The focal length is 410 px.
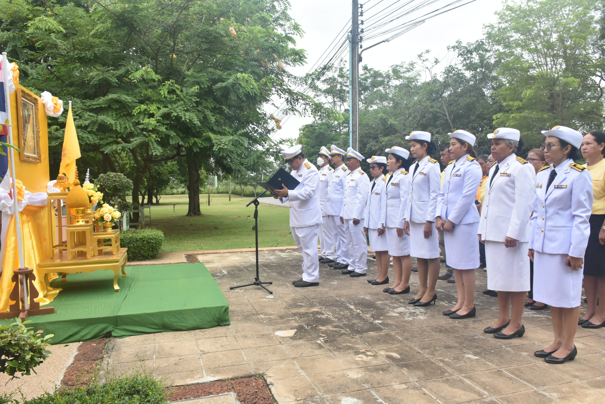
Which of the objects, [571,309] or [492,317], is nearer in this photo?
[571,309]

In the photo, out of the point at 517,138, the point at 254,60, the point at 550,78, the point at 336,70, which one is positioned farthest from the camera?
the point at 336,70

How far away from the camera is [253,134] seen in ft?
46.1

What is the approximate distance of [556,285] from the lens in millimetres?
3359

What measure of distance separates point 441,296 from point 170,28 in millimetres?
10239

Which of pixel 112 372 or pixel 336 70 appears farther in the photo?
pixel 336 70

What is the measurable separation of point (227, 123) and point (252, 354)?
32.8ft

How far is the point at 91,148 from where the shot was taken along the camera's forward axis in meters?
11.3

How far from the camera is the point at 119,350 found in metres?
3.59

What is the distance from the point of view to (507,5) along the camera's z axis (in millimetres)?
21734

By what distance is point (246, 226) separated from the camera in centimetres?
1611

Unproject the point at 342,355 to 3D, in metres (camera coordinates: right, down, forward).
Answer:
(0.34, 1.31, 3.48)

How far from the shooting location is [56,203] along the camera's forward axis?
541 cm

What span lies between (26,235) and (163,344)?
212 centimetres

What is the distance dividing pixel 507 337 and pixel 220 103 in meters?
10.7

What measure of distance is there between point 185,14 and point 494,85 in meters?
19.0

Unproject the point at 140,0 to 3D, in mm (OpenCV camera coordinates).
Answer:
(-4283, -5297, 10742)

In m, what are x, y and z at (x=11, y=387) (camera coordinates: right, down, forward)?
(-2.05, 1.31, 2.88)

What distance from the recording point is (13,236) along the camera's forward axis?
13.8 feet

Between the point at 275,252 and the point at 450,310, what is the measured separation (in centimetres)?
497

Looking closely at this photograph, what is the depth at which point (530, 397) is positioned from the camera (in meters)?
2.77

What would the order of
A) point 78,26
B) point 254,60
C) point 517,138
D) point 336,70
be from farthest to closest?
1. point 336,70
2. point 254,60
3. point 78,26
4. point 517,138

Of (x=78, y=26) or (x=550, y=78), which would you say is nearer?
(x=78, y=26)
